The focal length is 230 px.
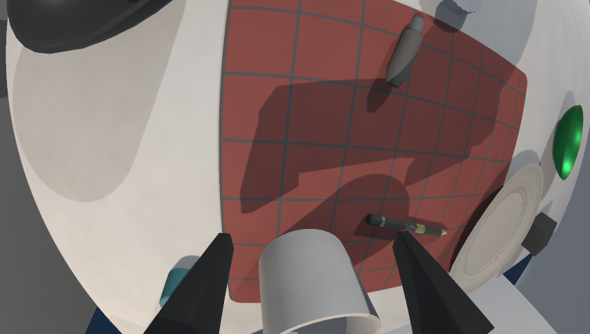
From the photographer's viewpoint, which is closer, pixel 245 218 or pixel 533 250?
pixel 245 218

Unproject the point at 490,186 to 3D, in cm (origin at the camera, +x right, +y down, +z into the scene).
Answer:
(21.9, 2.2, 19.5)

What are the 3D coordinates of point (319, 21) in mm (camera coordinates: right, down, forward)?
(14, -85, 118)

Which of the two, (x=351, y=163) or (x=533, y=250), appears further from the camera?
(x=533, y=250)

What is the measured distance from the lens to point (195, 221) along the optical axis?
0.505 ft

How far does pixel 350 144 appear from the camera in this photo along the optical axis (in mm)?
149

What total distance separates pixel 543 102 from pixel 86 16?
46.3 centimetres

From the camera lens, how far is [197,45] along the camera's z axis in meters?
0.11

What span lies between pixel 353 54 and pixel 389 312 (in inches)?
11.87

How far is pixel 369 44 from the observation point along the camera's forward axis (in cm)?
12.6

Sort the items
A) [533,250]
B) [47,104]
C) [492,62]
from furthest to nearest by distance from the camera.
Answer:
[533,250]
[492,62]
[47,104]

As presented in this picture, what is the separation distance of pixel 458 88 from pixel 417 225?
0.398ft

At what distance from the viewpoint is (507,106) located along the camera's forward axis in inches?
6.35

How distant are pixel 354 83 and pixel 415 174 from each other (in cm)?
8.9

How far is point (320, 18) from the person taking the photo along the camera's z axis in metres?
0.12

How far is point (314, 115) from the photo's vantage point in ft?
0.45

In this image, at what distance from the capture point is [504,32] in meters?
0.13
